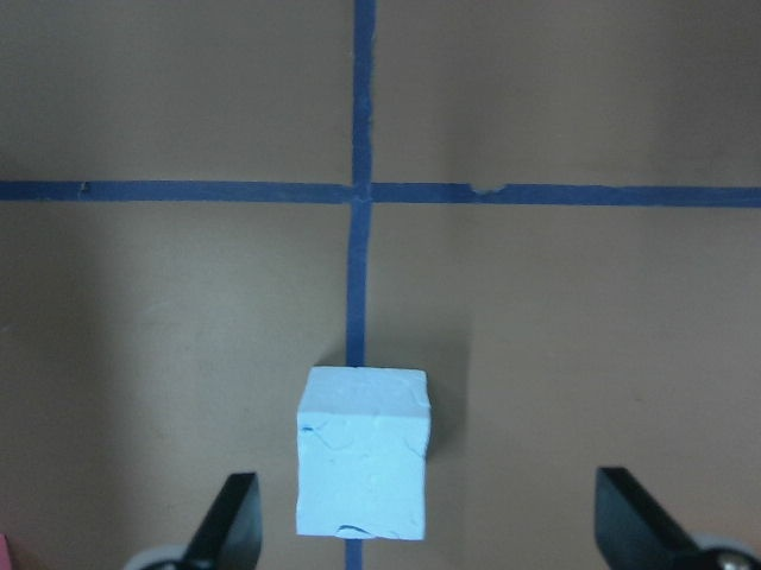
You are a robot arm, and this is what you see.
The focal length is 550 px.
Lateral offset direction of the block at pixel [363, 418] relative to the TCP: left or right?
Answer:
Left.
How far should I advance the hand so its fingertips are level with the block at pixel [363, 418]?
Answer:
Around 79 mm.
